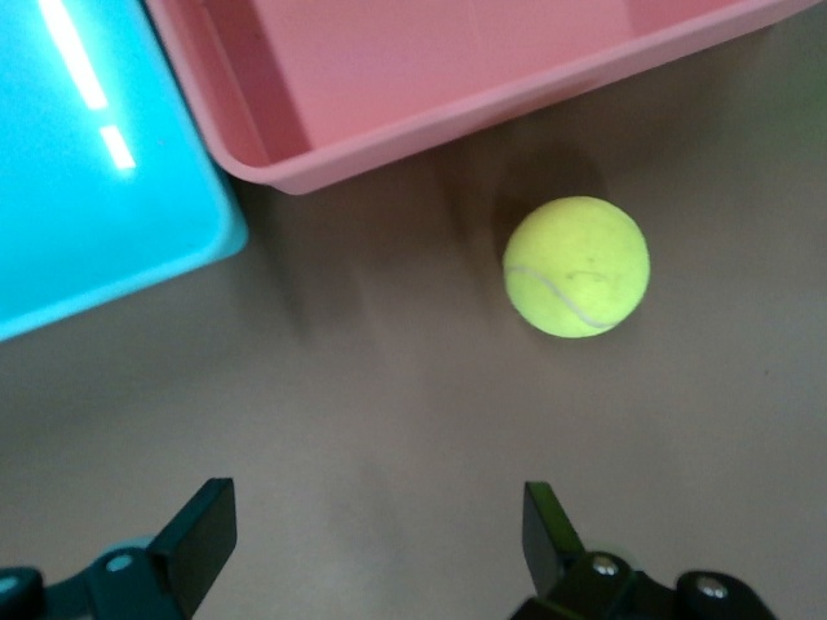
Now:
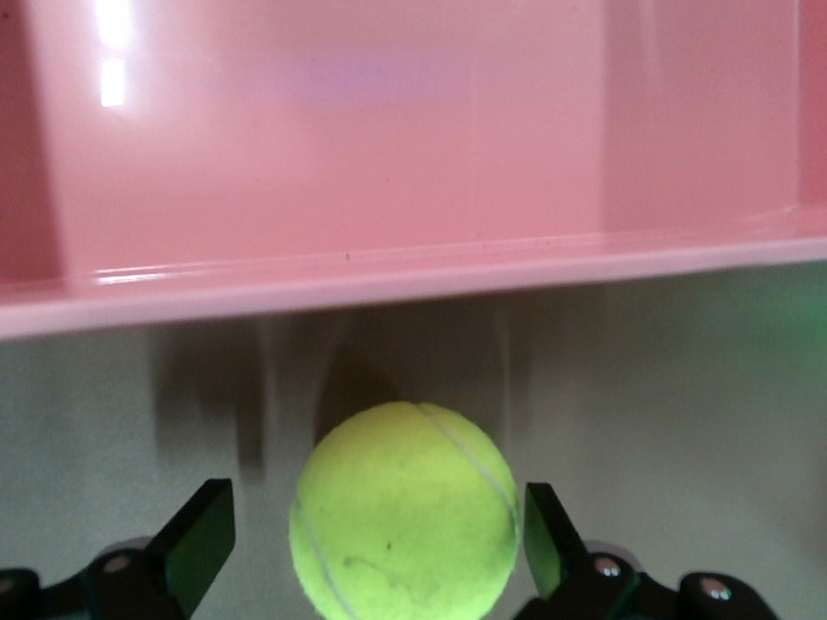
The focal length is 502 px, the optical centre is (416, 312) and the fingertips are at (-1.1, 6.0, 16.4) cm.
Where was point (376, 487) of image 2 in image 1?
[572, 233]
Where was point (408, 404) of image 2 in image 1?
[564, 198]
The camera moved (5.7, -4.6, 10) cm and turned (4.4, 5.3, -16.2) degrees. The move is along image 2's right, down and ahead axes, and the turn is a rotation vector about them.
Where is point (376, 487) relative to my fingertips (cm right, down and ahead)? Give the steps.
In image 1: (572, 233)
Lens distortion: small
Without the rotation = (572, 233) rotated by (-4.4, -5.3, 16.2) degrees = (532, 312)
Shift in y = 312 - 487 = -175 px
Pixels from centre = 312 - 312 = 0 px
Depth = (focal length * move down - pixels from centre * move ahead) / shift = (502 * (-4.6) - 0 * 10) / (-175) = (-2309.2 - 0) / (-175) = -2309.2 / (-175) = 13.2 cm
Right of the camera = (x - centre x) * depth / focal length = (376 - 416) * 13.2 / 502 = -1.1 cm
Down from the camera = (y - centre y) * depth / focal length = (487 - 312) * 13.2 / 502 = 4.6 cm
From the fingertips = (right, down, depth) - fingertips = (-1.1, 4.6, 13.2) - (-1.1, 6.0, 16.4) = (0.0, -1.4, -3.2) cm
Would the fingertips close on that exact spot? maybe
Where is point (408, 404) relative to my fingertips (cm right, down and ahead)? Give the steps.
In image 1: (564, 198)
Lens distortion: small
Without the rotation = (564, 198) rotated by (-4.4, -5.3, 16.2) degrees = (533, 277)
Shift in y = 277 - 404 = -127 px
Pixels from centre = 277 - 312 = -35 px
Depth = (focal length * move down - pixels from centre * move ahead) / shift = (502 * (-4.6) - (-35) * 10) / (-127) = (-2309.2 - (-350)) / (-127) = -1959.2 / (-127) = 15.4 cm
Right of the camera = (x - centre x) * depth / focal length = (408 - 416) * 15.4 / 502 = -0.2 cm
Down from the camera = (y - centre y) * depth / focal length = (404 - 312) * 15.4 / 502 = 2.8 cm
From the fingertips = (right, down, depth) - fingertips = (-0.2, 2.8, 15.4) - (-1.1, 6.0, 16.4) = (0.9, -3.2, -1.0) cm
Would the fingertips close on that exact spot? no
